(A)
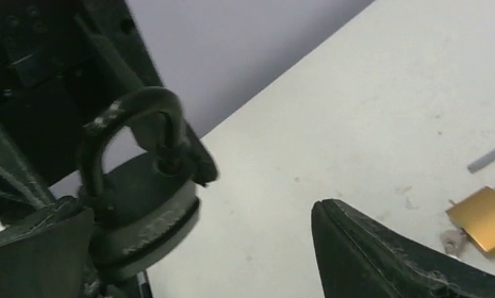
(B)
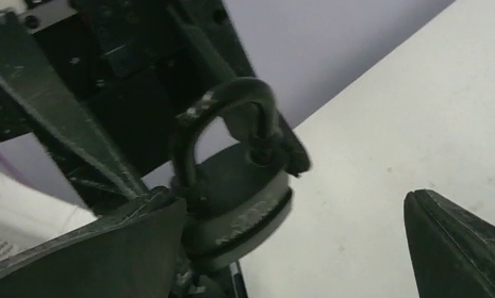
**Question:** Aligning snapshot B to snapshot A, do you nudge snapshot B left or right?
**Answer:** left

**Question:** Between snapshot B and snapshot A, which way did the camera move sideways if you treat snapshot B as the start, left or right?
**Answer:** right

